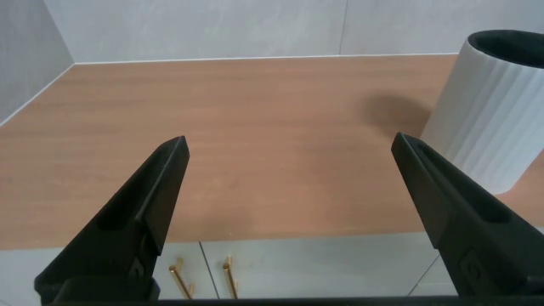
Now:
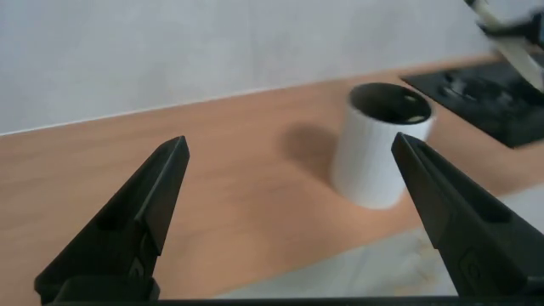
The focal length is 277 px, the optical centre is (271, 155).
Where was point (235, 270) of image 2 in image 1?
[289, 219]
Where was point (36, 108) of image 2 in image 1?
[127, 42]
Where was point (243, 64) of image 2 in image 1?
[331, 23]
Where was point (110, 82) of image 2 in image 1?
[195, 25]
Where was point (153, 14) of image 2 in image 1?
out of view
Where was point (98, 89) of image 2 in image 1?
[183, 30]
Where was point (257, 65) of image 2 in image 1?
[347, 26]
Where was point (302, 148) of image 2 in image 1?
[385, 115]
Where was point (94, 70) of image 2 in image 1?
[183, 10]
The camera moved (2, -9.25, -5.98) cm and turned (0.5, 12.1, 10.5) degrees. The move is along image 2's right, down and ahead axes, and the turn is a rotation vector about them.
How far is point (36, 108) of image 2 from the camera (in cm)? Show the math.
Same point in image 1: (127, 42)
Lens distortion: small
Without the rotation = (127, 42) rotated by (-0.5, -12.1, -10.5) degrees = (21, 65)
Shift in y = 65 - 108 = -43 px
Pixels from centre = 65 - 155 = -90 px
Depth = (focal length * move down - pixels from centre * move ahead) / shift = (277 * (-9.25) - (-90) * (-5.98)) / (-43) = (-2562.25 - 538.2) / (-43) = -3100.45 / (-43) = 72.1 cm
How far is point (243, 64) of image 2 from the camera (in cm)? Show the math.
Same point in image 1: (331, 23)
Lens distortion: small
Without the rotation = (331, 23) rotated by (-0.5, -12.1, -10.5) degrees = (248, 24)
Shift in y = 24 - 64 = -40 px
Pixels from centre = 24 - 155 = -131 px
Depth = (focal length * move down - pixels from centre * move ahead) / shift = (277 * (-9.25) - (-131) * (-5.98)) / (-40) = (-2562.25 - 783.38) / (-40) = -3345.63 / (-40) = 83.6 cm
